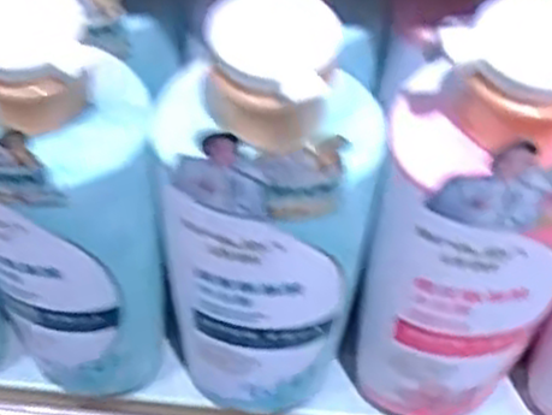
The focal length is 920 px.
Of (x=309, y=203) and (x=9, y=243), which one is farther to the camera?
(x=9, y=243)

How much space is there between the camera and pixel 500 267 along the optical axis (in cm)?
34.3

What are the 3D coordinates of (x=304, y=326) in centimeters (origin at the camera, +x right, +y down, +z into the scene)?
(1.2, 5.0, 39.0)

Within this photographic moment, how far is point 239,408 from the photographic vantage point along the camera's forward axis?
46.6cm

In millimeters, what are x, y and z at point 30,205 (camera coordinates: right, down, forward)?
(-88, -1, 322)

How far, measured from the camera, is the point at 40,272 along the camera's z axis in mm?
362

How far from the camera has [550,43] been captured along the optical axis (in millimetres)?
301

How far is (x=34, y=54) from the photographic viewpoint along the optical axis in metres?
0.288

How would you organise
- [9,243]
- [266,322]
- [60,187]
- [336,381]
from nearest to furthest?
[60,187]
[9,243]
[266,322]
[336,381]

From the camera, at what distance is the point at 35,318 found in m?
0.398

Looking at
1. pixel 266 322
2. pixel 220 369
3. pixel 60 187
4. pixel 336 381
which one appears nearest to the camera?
pixel 60 187

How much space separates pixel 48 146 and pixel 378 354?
18.7cm

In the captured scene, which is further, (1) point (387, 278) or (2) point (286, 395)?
(2) point (286, 395)

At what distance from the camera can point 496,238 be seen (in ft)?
1.073

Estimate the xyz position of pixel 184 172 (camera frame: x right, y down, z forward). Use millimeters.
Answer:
(-31, -12, 313)

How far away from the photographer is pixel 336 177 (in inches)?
12.07

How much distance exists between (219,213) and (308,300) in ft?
0.222

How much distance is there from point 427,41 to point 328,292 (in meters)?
0.105

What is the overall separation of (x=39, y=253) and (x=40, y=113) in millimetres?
60

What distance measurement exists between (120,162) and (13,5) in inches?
2.55

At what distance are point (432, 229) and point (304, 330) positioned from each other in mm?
87

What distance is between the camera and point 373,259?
36.7 centimetres

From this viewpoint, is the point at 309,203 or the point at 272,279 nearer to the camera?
the point at 309,203
